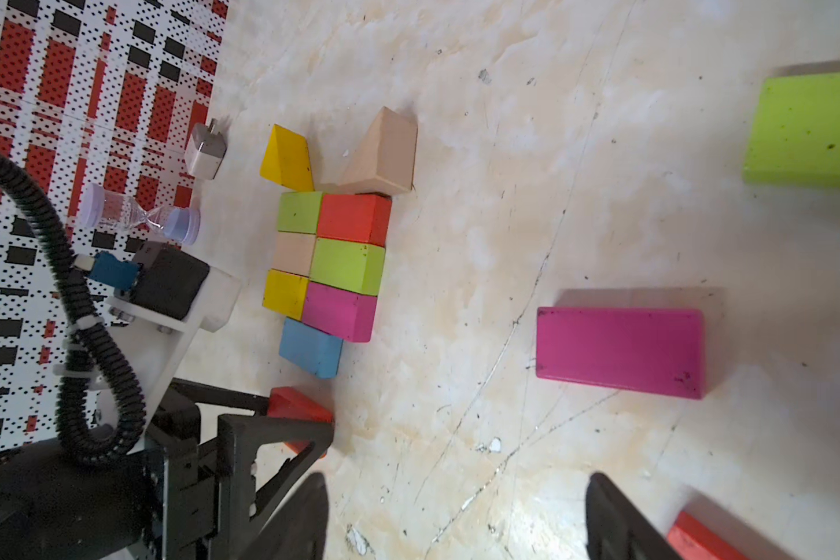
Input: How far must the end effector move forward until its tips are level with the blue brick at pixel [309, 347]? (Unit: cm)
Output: 16.1
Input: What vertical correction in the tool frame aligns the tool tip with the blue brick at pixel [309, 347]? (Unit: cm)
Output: 7.5 down
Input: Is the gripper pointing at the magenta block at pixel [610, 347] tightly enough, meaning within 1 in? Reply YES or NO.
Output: NO
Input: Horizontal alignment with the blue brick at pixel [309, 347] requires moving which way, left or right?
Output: left
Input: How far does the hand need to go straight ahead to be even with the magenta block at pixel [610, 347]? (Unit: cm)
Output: 5.8
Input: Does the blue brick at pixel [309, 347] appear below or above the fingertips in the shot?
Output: above
